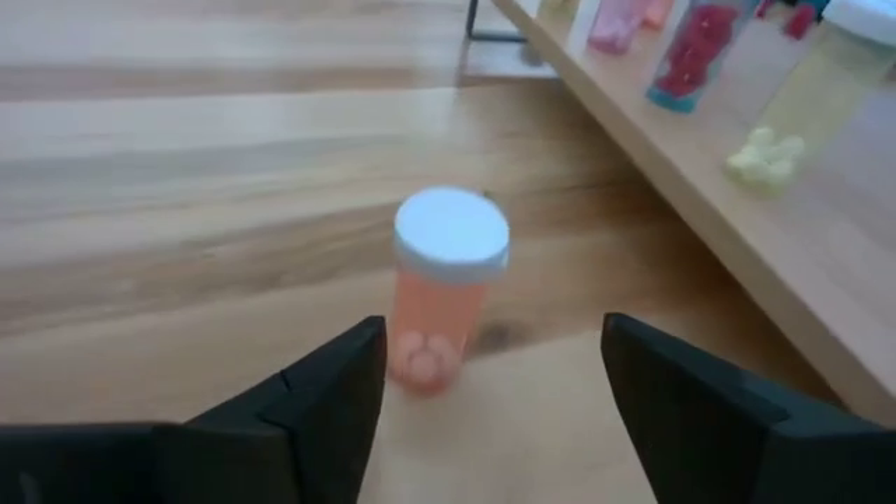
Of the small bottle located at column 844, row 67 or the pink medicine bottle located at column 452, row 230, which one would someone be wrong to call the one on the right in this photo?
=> the pink medicine bottle
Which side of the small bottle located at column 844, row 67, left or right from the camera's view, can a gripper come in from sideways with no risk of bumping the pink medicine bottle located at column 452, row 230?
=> right
